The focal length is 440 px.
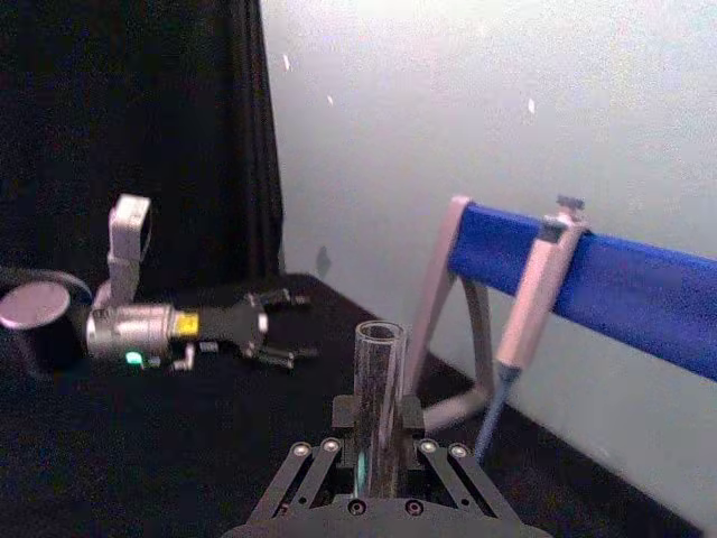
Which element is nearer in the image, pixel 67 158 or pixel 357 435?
pixel 357 435

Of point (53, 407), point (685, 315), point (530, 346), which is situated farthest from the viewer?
point (53, 407)

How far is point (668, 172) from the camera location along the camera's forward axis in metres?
0.374

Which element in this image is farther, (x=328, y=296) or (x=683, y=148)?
(x=328, y=296)

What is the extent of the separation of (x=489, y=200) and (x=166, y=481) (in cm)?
47.4

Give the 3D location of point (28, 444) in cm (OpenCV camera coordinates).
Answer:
(-35.8, 19.2, 47.9)

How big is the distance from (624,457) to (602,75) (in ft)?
1.246

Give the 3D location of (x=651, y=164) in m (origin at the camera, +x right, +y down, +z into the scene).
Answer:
(0.259, -0.092, 0.383)

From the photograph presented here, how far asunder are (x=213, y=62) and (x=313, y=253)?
18.33 inches

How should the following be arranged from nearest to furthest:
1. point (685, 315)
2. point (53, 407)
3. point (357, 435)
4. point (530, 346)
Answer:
1. point (357, 435)
2. point (685, 315)
3. point (530, 346)
4. point (53, 407)

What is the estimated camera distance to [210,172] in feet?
3.284

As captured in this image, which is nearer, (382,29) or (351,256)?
(382,29)

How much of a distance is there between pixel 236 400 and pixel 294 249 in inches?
21.54

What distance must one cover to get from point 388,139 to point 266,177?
44.5 cm

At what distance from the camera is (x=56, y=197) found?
33.62 inches

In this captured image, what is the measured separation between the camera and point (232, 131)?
3.299 feet

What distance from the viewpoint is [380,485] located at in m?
0.143

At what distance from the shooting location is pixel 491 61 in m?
0.502

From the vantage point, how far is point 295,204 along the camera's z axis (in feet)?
3.331

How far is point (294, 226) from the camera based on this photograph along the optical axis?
1044 mm

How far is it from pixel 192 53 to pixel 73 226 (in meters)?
0.434

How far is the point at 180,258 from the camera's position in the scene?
1015 mm

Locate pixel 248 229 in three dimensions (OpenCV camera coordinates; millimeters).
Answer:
(-259, -96, 1061)
